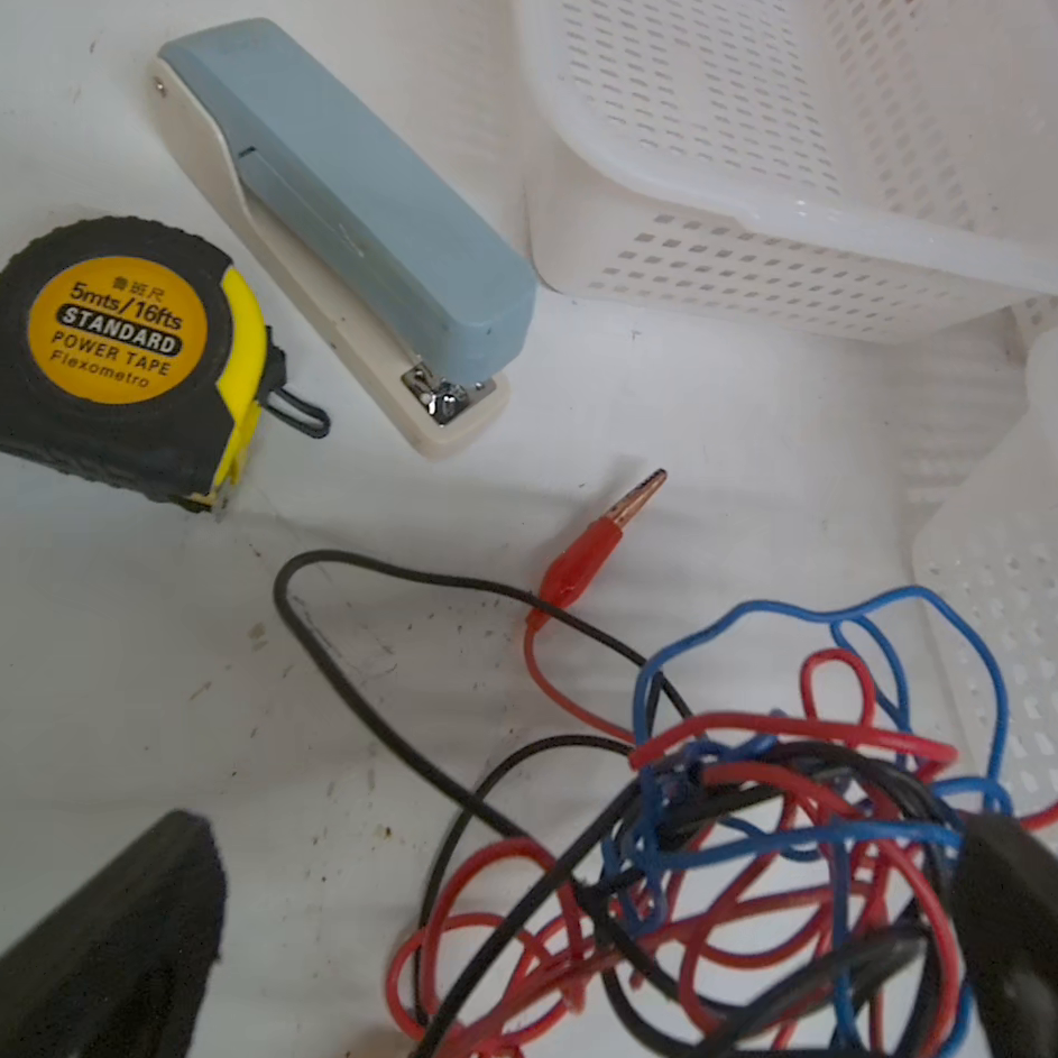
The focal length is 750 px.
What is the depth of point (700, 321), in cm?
33.1
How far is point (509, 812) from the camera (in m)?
0.221
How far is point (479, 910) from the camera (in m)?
0.208
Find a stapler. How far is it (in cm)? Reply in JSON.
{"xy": [401, 274], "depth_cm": 21.1}
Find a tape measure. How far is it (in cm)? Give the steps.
Pixel: (116, 377)
Opposite edges: (110, 484), (192, 234)
Span in pixels = √((192 - 110)² + (484 - 234)²) = 263 px
Real span ≈ 7.0 cm
Depth = focal length × real span / span in pixels = 750 × 7.0 / 263 = 20.0 cm
